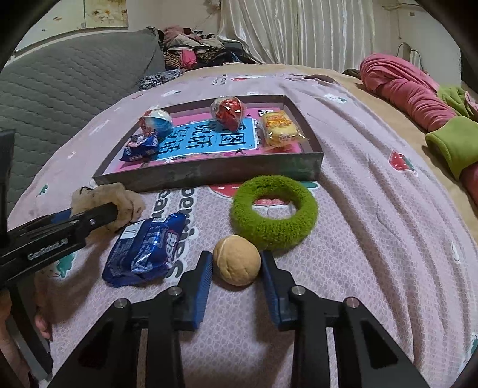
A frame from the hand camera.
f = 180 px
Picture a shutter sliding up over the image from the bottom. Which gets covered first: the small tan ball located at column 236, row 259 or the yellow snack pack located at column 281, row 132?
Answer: The small tan ball
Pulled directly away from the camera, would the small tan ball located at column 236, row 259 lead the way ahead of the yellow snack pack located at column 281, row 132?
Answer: No
